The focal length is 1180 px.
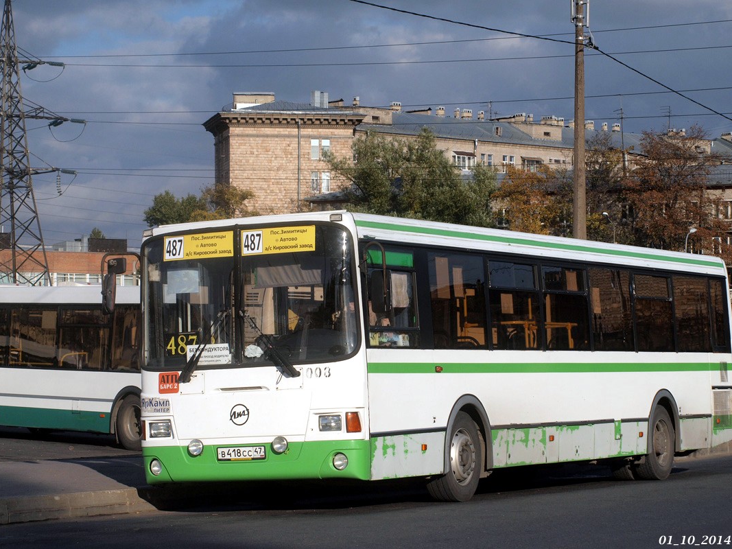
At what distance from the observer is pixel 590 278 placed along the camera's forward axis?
15554mm

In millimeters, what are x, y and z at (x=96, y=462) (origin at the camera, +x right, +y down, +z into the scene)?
(-3843, 2684, 16924)

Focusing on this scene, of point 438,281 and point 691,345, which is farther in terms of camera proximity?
point 691,345

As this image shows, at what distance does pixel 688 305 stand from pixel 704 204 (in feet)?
207

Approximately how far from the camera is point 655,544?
31.1ft

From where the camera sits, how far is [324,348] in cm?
1132

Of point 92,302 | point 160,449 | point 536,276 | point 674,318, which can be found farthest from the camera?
point 92,302

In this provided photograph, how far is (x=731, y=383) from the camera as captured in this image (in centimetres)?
1875

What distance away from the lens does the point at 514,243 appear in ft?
46.6

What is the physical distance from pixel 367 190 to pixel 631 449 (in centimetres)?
5244

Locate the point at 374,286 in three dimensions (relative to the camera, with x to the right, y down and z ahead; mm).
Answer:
(85, 114, 11234)

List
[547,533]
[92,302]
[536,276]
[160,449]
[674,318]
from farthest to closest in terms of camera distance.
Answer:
[92,302] → [674,318] → [536,276] → [160,449] → [547,533]

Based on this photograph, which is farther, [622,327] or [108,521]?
[622,327]

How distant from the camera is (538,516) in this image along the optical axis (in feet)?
37.4

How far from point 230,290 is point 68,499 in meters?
2.80

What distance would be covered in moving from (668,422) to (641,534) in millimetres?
7189

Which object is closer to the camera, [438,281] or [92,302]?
[438,281]

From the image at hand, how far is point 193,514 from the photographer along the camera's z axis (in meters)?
12.4

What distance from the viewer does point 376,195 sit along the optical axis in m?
67.5

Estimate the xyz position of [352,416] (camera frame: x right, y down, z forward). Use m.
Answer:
(-0.12, 1.34, 11.19)

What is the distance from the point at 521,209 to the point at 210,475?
2702 inches

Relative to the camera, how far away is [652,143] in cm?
7909

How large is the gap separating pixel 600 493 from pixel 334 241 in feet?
16.7
